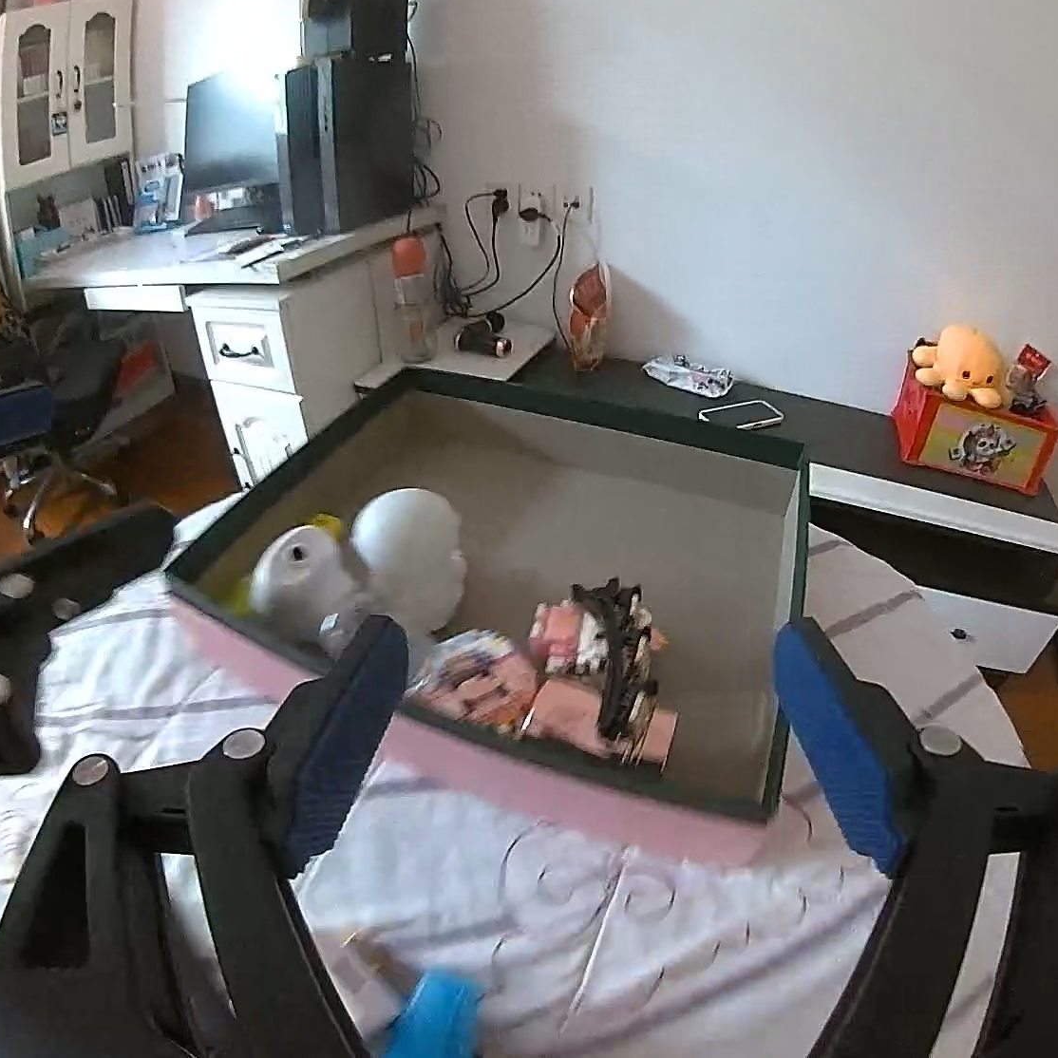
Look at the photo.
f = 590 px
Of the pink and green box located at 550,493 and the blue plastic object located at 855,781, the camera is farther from the pink and green box.
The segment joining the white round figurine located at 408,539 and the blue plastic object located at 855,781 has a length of 211 millimeters.
